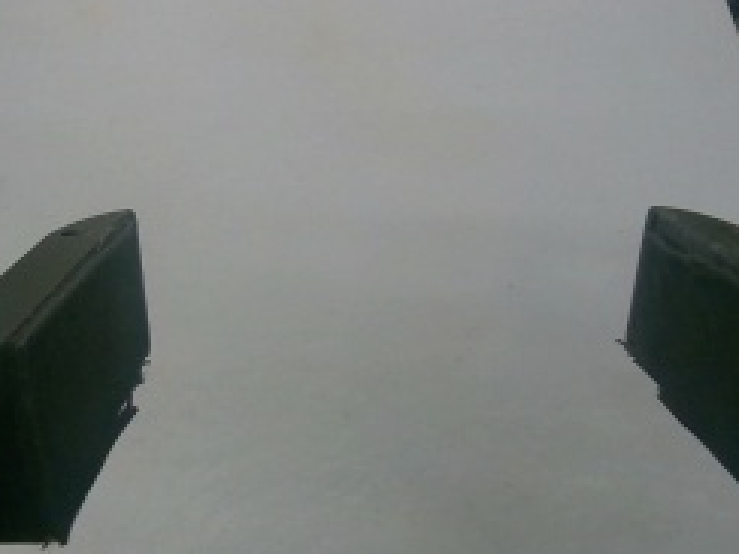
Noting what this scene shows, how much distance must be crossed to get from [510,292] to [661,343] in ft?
0.256

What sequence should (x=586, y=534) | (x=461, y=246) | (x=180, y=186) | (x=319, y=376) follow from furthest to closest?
(x=180, y=186) > (x=461, y=246) > (x=319, y=376) > (x=586, y=534)

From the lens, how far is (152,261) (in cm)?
18.8

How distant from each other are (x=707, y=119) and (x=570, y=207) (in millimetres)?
57

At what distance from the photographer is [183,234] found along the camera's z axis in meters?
0.193

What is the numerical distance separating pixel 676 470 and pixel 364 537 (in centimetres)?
6.8

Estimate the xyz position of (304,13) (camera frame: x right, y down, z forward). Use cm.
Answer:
(-2.6, -10.5, 25.6)

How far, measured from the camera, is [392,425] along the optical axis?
154 millimetres

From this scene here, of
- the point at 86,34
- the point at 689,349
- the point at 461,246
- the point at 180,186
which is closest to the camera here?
the point at 689,349

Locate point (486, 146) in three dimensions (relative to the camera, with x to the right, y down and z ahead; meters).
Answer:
(0.036, -0.040, 0.204)

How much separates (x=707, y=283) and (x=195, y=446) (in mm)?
115

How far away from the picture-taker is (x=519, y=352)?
0.162 meters

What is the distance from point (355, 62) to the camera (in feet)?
0.772

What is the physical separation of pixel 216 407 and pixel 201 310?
0.097 feet

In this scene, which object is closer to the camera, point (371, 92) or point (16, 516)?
point (16, 516)

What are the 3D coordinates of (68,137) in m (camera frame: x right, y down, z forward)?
(-0.106, -0.049, 0.224)

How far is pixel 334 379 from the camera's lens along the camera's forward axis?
0.162m

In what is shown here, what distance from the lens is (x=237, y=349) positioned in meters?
0.168

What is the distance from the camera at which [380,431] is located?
0.502 feet

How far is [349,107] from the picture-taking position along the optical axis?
22.1 cm

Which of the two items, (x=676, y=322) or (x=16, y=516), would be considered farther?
(x=676, y=322)

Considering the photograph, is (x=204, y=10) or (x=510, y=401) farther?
(x=204, y=10)

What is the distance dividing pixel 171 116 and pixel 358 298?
0.341 feet
